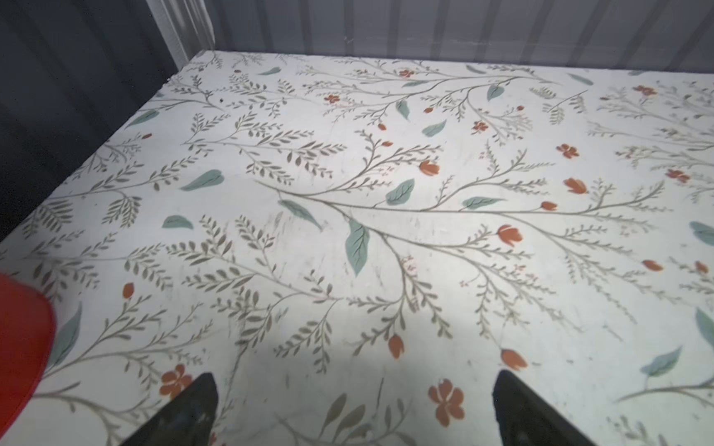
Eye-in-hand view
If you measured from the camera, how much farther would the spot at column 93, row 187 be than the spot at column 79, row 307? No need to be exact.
~6 centimetres.

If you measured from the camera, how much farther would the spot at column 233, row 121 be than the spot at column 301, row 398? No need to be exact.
~13 centimetres.

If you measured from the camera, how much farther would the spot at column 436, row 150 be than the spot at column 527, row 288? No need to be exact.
~7 centimetres.

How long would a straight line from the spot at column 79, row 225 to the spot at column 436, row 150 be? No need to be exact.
~27 centimetres.

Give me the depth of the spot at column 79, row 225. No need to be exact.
~19 centimetres.

